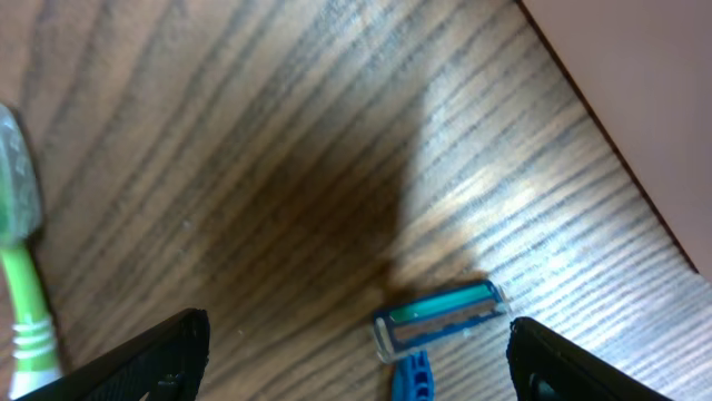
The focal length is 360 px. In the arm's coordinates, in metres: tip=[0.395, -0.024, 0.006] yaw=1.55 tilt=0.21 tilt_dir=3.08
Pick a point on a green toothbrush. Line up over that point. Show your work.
Green toothbrush: pixel (38, 372)
Spot straight below the gripper: (354, 299)
Error right in the image ≈ -0.091 m
Error up in the image ≈ -0.018 m
Image right, in the arm's axes = (cos(yaw), sin(yaw)) = (cos(1.55), sin(1.55)) = (0.021, 1.000)
Image up, in the arm's axes = (-sin(yaw), cos(yaw)) = (-1.000, 0.021)
Move = error right * image right + error up * image up = -0.091 * (0.021, 1.000) + (-0.018) * (-1.000, 0.021) = (0.016, -0.091) m
Goal = tip + move = (0.395, -0.024) + (0.016, -0.091) = (0.411, -0.115) m
Length of the move = sqrt(0.016^2 + (-0.091)^2) = 0.092 m
Lined up already (within 0.02 m)? 0.092 >= 0.02, so no
